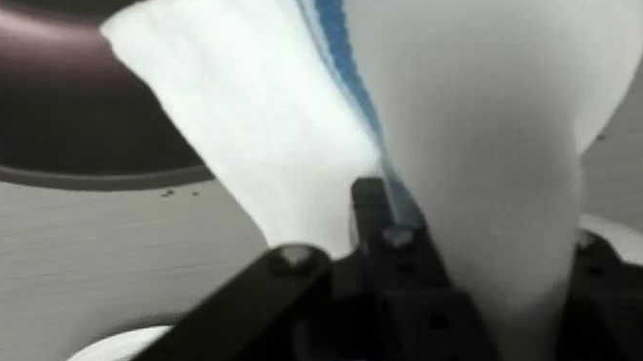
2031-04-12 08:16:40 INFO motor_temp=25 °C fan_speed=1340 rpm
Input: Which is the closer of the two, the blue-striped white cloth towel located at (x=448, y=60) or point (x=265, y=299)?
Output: Point (x=265, y=299).
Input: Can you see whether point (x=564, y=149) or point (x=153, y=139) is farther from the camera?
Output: Point (x=153, y=139).
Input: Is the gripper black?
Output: Yes, the gripper is black.
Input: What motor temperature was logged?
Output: The logged motor temperature was 25 °C.
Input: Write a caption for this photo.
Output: A black gripper holds a white cloth with a blue stripe above a grey surface.
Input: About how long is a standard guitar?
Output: A standard full-size guitar is about one metre long.
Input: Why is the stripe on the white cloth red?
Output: It's blue, not red.
